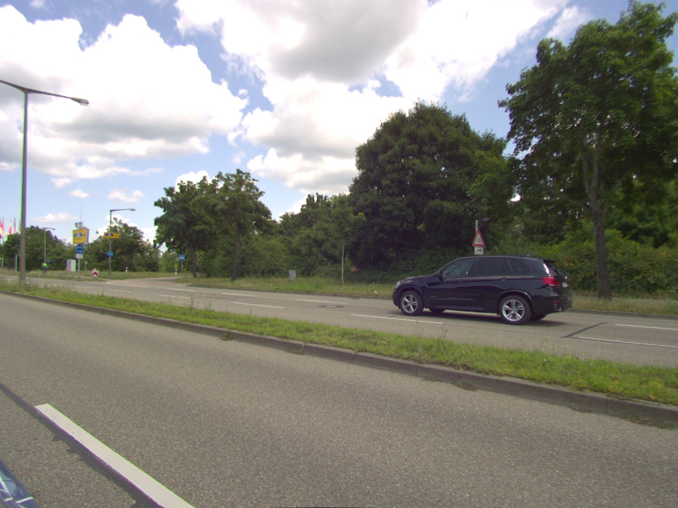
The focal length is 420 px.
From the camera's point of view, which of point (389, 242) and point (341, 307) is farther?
point (389, 242)

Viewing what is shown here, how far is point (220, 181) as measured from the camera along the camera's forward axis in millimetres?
34002

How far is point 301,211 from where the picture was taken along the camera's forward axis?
202 ft

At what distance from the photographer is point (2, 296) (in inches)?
727

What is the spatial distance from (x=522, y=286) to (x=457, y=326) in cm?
199

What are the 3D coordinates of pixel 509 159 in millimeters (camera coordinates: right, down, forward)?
(7426, -4022, 18672)

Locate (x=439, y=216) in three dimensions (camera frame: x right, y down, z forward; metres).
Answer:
(6.92, -2.57, 29.57)

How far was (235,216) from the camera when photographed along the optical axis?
33203 mm

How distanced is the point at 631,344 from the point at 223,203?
26.2 meters

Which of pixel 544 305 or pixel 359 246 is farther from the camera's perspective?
pixel 359 246

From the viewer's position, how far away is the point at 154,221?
157 feet

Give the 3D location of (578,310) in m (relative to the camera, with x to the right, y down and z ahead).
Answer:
(5.41, 1.25, 9.76)

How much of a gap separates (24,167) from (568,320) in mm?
24190

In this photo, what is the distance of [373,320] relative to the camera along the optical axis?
11.0 meters

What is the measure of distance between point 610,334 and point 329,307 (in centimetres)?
858

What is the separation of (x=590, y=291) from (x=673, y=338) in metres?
1.67

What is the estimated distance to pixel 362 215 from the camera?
2362 cm

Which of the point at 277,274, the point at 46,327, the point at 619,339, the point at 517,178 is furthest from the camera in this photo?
the point at 277,274

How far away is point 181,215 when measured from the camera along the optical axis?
2112 inches

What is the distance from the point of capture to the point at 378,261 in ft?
113

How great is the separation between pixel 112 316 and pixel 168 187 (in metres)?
40.4

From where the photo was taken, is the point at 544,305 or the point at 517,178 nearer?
the point at 544,305

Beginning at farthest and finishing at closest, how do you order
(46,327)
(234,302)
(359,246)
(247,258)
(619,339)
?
(247,258)
(359,246)
(234,302)
(46,327)
(619,339)
